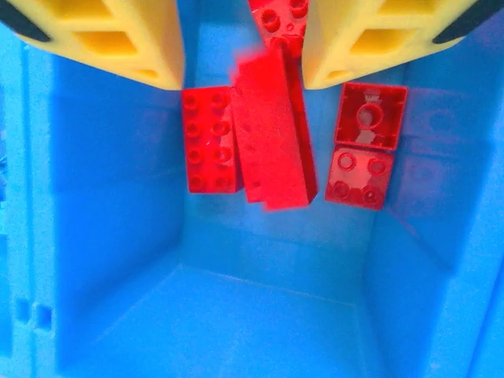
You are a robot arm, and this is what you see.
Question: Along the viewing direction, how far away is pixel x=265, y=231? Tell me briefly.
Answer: About 207 mm.

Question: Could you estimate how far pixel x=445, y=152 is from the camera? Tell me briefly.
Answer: About 101 mm from the camera.

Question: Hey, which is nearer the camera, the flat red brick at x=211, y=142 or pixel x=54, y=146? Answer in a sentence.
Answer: That's pixel x=54, y=146.

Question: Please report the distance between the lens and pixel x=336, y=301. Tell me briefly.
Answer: 196 mm, roughly.

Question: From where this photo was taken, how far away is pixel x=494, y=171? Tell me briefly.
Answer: Estimated at 76 mm.

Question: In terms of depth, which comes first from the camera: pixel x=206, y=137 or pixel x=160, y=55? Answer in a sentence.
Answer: Pixel x=160, y=55 is in front.

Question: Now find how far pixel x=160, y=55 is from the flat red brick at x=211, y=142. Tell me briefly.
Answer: Around 117 mm.

